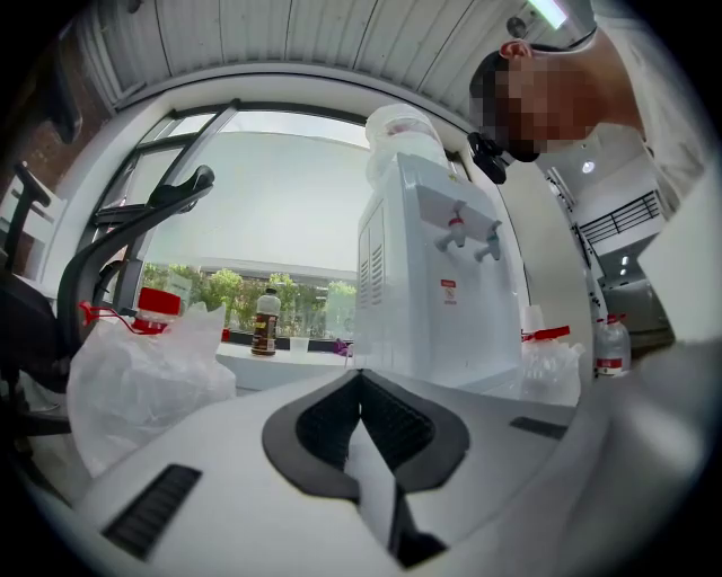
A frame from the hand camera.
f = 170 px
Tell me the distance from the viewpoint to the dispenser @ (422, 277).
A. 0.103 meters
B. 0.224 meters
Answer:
B.
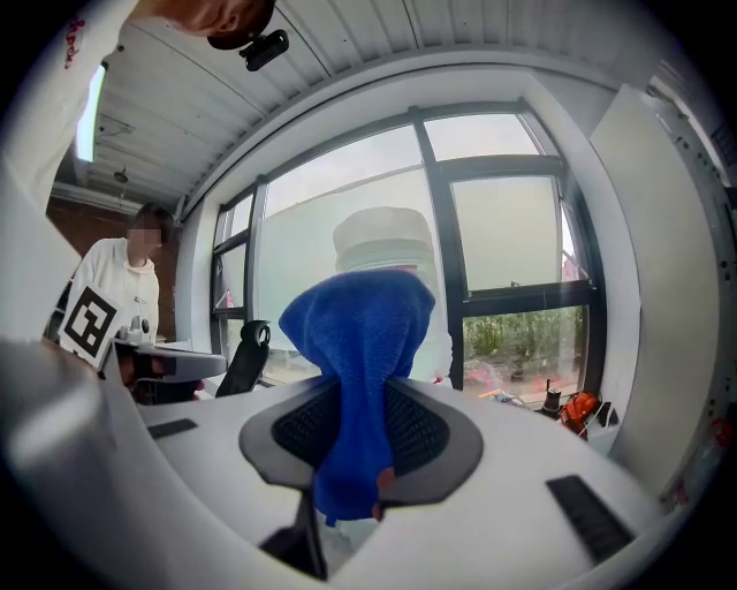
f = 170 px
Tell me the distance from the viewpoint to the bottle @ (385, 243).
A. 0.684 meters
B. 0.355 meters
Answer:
B.
